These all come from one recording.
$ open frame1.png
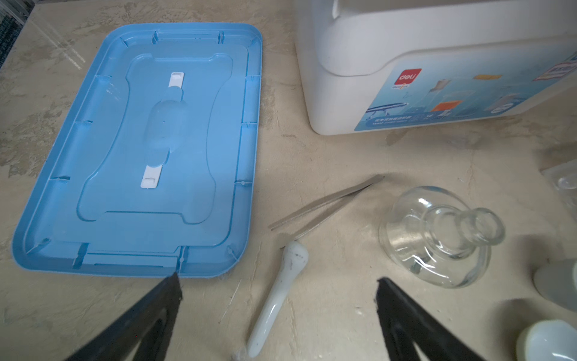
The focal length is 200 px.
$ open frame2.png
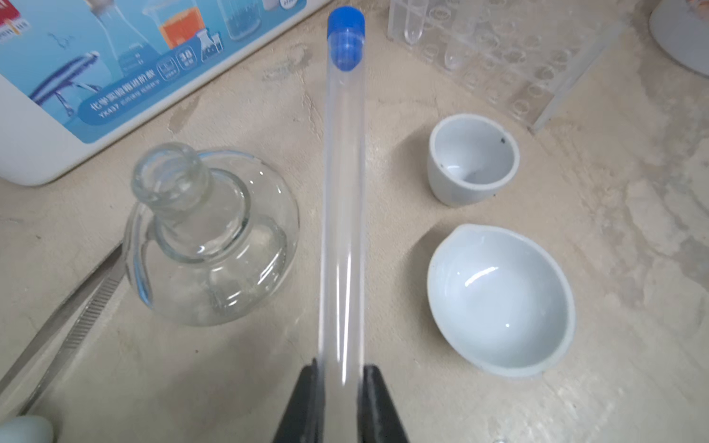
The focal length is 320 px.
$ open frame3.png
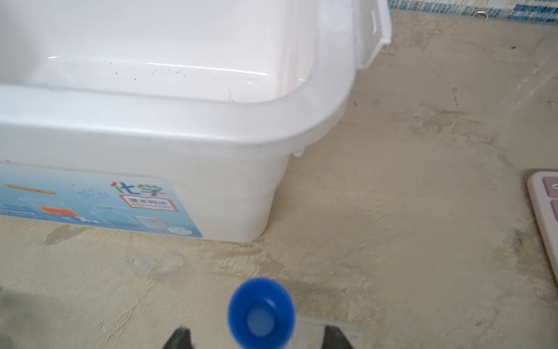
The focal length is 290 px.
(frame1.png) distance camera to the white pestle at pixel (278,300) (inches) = 7
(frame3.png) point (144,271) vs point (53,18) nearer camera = point (144,271)
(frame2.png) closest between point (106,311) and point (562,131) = point (106,311)
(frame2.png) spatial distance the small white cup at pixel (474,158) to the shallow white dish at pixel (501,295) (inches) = 3
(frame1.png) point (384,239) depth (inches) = 8
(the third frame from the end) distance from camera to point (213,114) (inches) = 11
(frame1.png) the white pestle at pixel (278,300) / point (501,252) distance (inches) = 9
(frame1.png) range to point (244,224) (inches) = 9
